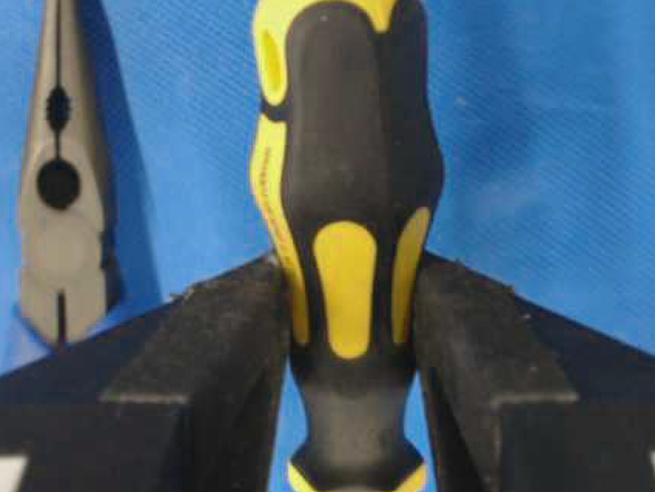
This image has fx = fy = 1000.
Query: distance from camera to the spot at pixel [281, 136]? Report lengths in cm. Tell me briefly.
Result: I'd say 12.3 cm.
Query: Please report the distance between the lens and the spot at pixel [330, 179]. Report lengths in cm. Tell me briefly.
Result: The spot at pixel [330, 179] sits about 12.2 cm away.
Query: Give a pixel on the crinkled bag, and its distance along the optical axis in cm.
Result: I can't see the crinkled bag here.
